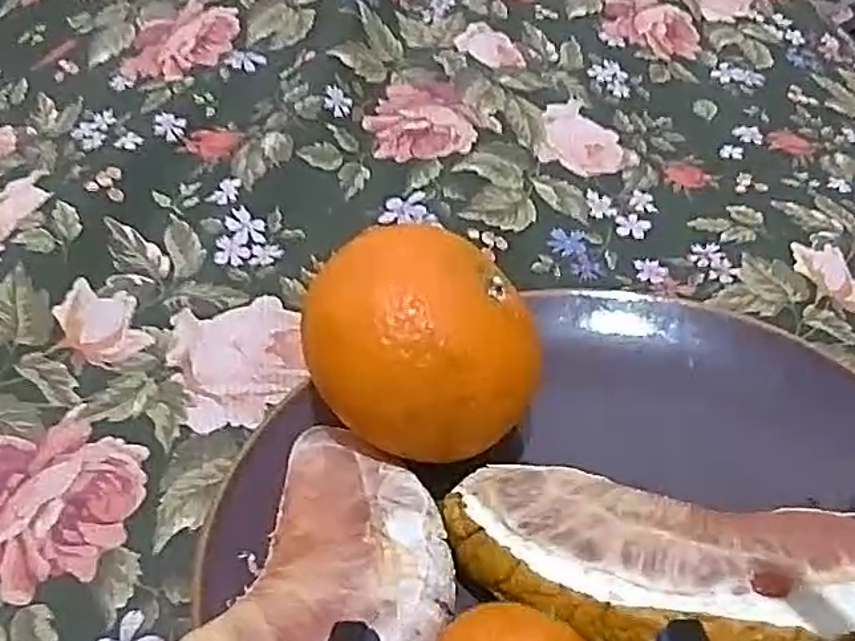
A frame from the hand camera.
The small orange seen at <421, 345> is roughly 52 millimeters across.
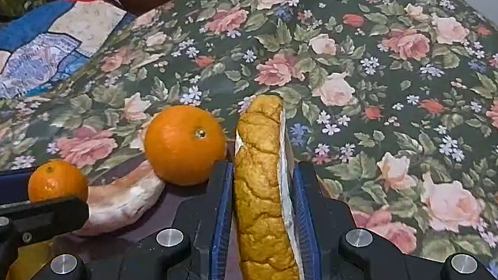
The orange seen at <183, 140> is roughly 62 millimeters across.
